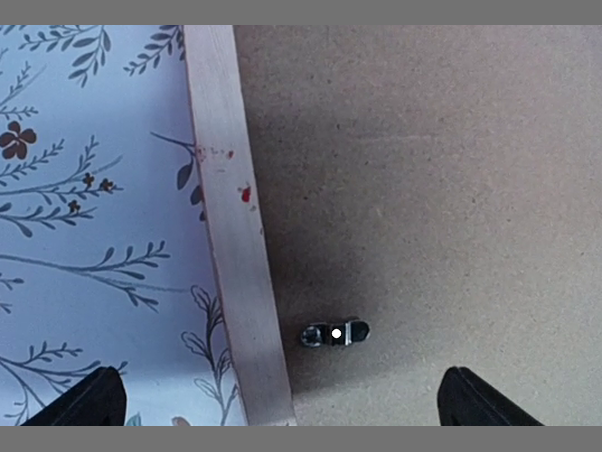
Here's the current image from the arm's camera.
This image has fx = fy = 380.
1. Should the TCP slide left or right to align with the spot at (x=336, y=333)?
The spot at (x=336, y=333)? right.
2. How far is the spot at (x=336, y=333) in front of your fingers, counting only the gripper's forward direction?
Around 2.9 cm forward.
